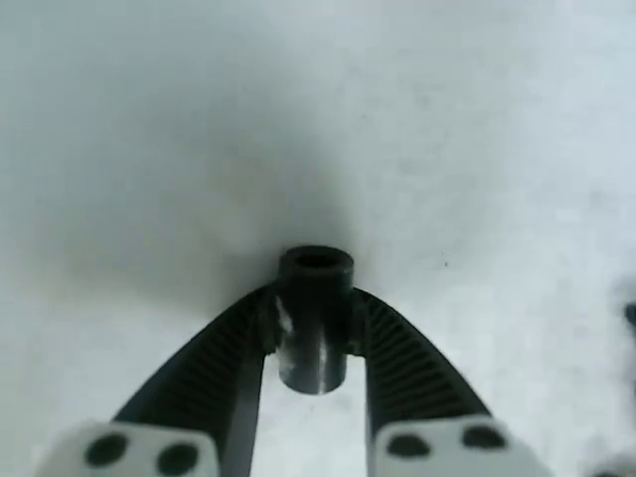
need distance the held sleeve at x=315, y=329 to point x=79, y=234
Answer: 0.054 meters.
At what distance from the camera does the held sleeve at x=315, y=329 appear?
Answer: 0.102 meters.
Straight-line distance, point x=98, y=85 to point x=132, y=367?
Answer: 0.063 meters.
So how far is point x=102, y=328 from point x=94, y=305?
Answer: 0.006 meters.
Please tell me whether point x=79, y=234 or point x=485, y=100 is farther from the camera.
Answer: Point x=485, y=100.
